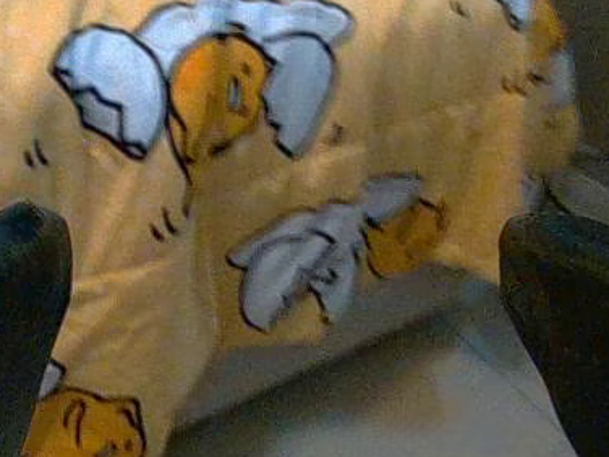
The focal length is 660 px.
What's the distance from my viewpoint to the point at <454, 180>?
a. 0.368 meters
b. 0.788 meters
b
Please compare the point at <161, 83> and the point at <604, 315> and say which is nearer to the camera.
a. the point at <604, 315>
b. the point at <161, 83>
a
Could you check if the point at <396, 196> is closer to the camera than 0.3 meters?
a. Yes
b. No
b
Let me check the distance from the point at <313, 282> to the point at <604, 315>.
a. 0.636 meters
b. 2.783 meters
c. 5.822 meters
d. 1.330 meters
a
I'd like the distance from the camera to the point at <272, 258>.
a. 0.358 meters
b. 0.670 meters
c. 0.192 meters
b
